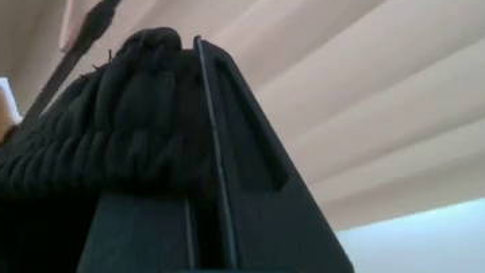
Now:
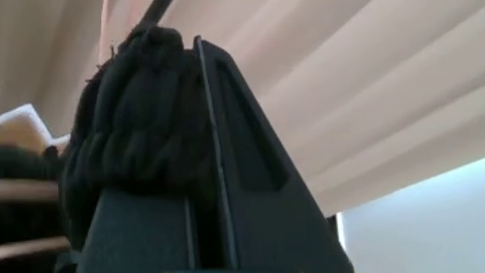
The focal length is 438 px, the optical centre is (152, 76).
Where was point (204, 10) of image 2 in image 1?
[184, 10]
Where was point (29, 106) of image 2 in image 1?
[3, 79]
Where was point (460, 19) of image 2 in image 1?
[431, 60]
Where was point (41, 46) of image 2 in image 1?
[21, 22]
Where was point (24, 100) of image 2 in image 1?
out of view
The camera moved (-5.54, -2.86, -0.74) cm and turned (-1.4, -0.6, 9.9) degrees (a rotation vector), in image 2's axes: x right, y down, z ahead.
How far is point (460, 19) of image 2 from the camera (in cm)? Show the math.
Same point in image 1: (431, 60)
Lens distortion: small
Corrected for the turn = (431, 60) rotated by (1.4, 0.6, -9.9) degrees = (430, 1)
Disparity in x = 430 - 460 = -30 px
Pixels from centre = 430 - 152 = 278 px
Depth = (focal length · move right - pixels from centre · move ahead) / disparity = (438 · (-5.54) - 278 · (-0.74)) / (-30) = (-2426.52 - (-205.72)) / (-30) = -2220.8 / (-30) = 74.0 cm
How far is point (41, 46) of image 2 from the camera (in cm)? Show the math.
Same point in image 1: (21, 22)
Lens distortion: small
Corrected for the turn = (21, 22) rotated by (1.4, 0.6, -9.9) degrees = (17, 34)
Disparity in x = 17 - 41 = -24 px
Pixels from centre = 17 - 152 = -135 px
Depth = (focal length · move right - pixels from centre · move ahead) / disparity = (438 · (-5.54) - (-135) · (-0.74)) / (-24) = (-2426.52 - 99.9) / (-24) = -2526.42 / (-24) = 105.3 cm
